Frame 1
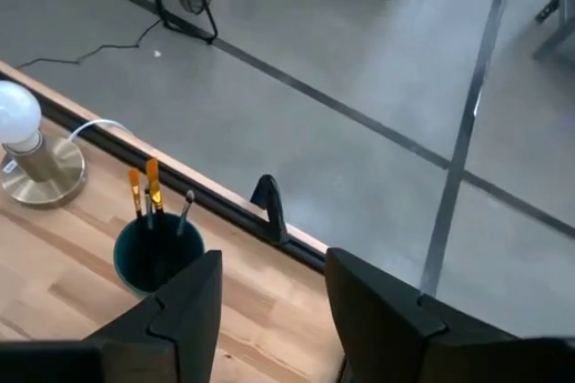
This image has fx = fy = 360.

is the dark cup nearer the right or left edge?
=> left
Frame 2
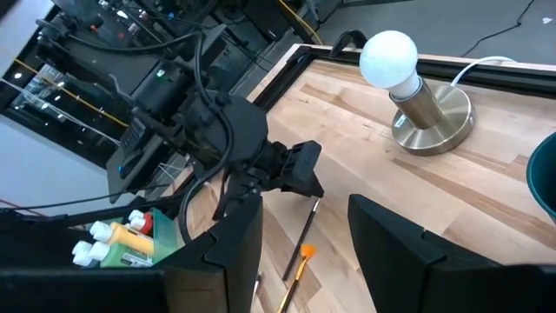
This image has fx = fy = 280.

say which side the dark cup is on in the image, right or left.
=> right
